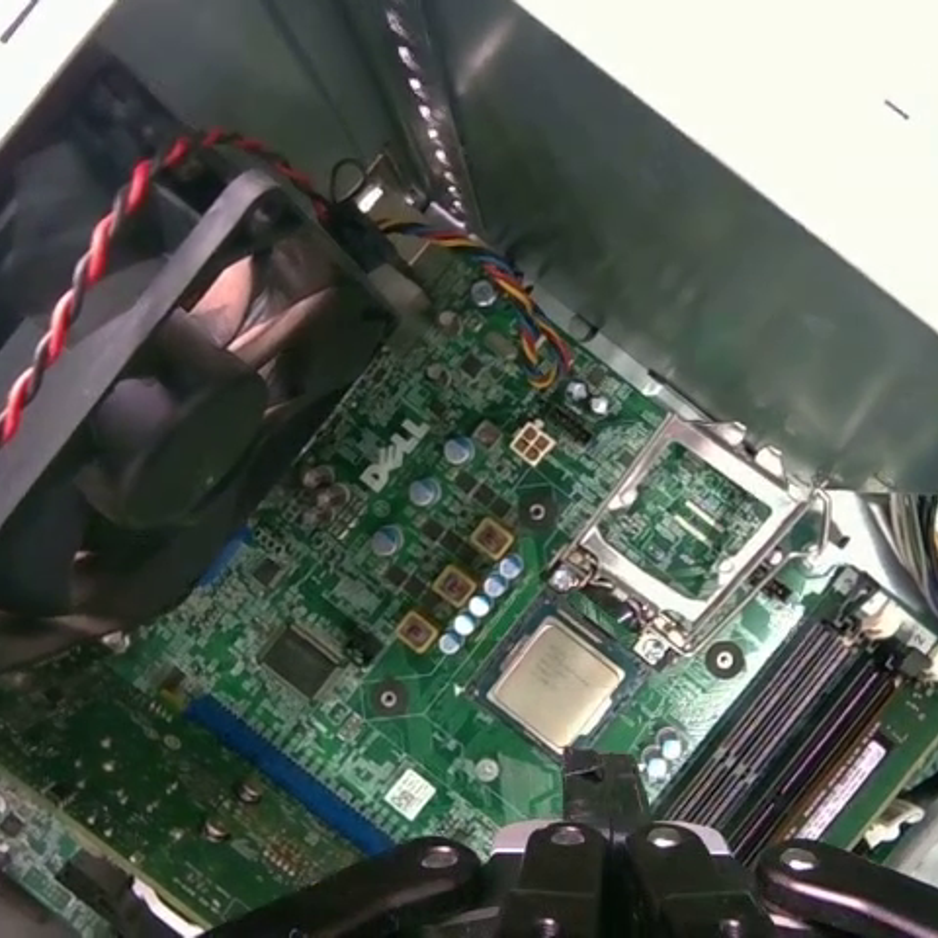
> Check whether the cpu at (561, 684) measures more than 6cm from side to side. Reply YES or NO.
NO
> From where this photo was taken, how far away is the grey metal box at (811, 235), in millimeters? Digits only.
103
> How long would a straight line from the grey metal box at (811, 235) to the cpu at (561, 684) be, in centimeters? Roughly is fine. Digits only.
17
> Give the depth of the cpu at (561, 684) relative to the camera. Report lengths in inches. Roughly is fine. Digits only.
9
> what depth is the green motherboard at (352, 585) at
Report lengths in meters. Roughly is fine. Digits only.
0.24
